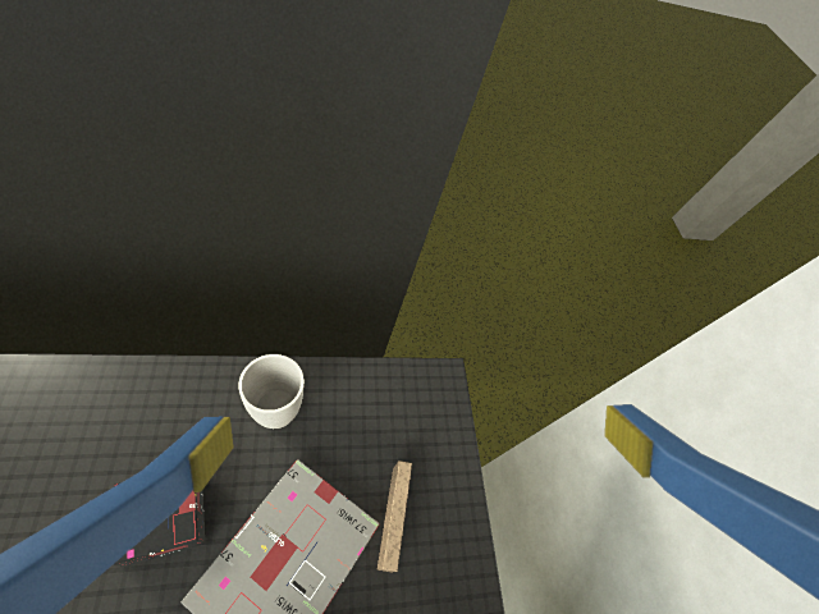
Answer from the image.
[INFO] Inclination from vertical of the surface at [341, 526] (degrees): 90
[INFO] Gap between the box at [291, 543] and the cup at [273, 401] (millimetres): 37
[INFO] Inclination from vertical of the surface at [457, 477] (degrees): 90
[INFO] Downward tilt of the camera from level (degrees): 56
